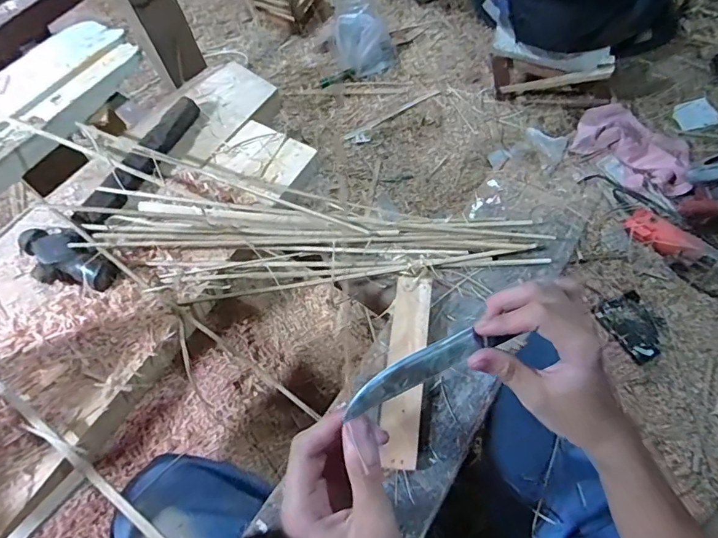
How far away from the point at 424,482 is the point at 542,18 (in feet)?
3.942

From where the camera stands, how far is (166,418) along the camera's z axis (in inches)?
35.31

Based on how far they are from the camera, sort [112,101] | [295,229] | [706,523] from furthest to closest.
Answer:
[706,523] → [112,101] → [295,229]

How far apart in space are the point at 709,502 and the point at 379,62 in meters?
1.352

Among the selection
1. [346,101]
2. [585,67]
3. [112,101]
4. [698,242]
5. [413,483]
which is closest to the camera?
[413,483]

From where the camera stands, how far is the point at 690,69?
1332 mm

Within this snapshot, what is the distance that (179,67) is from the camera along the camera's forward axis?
112.8 cm

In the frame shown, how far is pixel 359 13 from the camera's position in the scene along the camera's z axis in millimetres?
1328

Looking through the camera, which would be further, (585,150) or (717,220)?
(585,150)

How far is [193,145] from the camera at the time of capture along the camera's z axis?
62.3cm

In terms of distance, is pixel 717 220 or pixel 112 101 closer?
pixel 112 101

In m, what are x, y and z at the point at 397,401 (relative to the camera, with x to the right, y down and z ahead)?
(0.036, 0.122, 0.426)

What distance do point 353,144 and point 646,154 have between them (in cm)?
81.4

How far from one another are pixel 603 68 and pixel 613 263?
0.502m

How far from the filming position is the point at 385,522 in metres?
0.268

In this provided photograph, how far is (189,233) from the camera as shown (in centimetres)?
52.9

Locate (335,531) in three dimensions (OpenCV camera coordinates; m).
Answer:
(-0.013, 0.151, 0.269)

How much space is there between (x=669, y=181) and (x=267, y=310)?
1.050 metres

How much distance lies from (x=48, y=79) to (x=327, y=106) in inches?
31.68

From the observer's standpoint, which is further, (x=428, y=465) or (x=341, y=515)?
(x=428, y=465)

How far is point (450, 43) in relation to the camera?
1.481 m

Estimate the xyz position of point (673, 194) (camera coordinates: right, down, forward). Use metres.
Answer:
(0.801, -0.189, 1.126)

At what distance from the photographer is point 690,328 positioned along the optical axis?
98.3 centimetres
